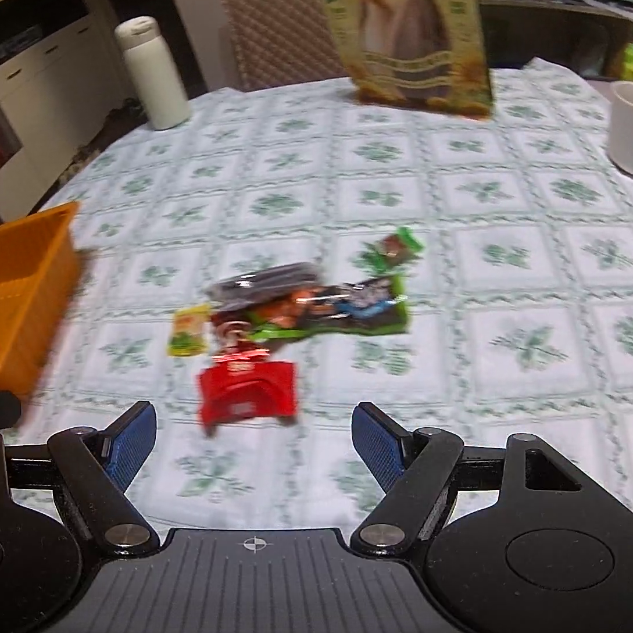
Find a yellow candy and give the pixel.

(189, 331)

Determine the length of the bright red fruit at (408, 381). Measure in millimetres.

Bright red fruit not visible.

Point to the dark green-edged packet, then give the depth in millimetres.

(349, 305), 290 mm

Quick one: is the red packet at (247, 389) under 50 mm wide? Answer yes or no.

Yes.

